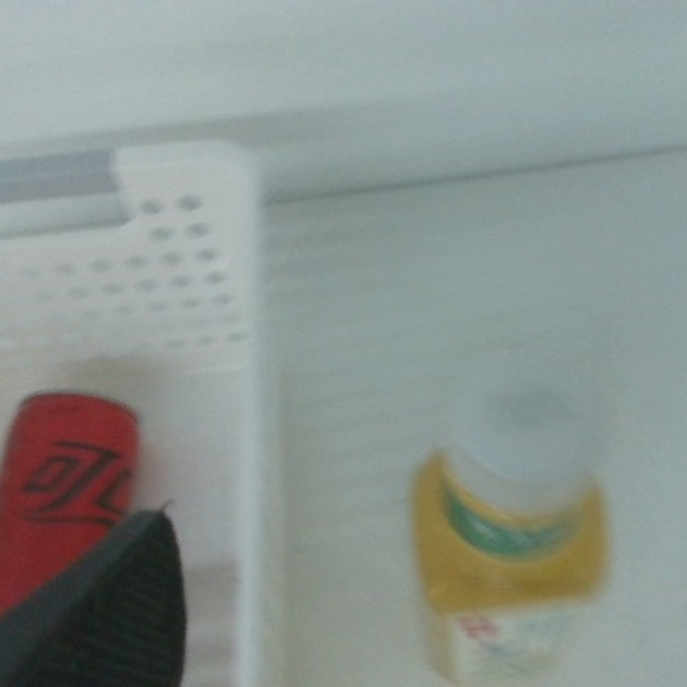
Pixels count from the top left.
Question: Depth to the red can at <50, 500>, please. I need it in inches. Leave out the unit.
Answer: 14

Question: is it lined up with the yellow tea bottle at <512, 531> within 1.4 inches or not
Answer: No

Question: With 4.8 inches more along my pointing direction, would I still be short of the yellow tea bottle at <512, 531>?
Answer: No

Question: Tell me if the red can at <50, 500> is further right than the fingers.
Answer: No

